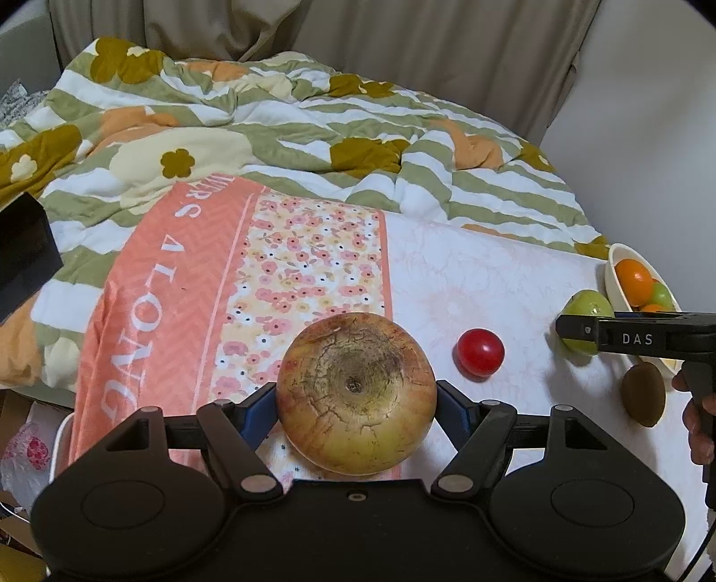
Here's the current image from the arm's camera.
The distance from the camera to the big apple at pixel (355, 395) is 12.1 cm.
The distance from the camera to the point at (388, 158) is 63.7 cm.
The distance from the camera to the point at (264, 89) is 74.9 cm.
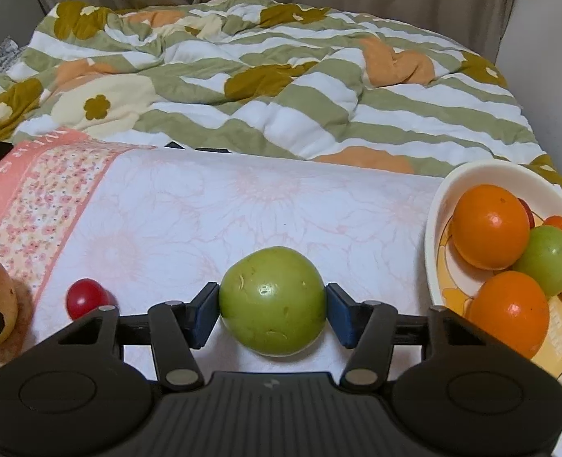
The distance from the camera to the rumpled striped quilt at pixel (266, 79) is 58.4 cm.
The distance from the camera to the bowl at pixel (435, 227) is 17.0 cm.
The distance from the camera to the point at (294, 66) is 65.7 cm.
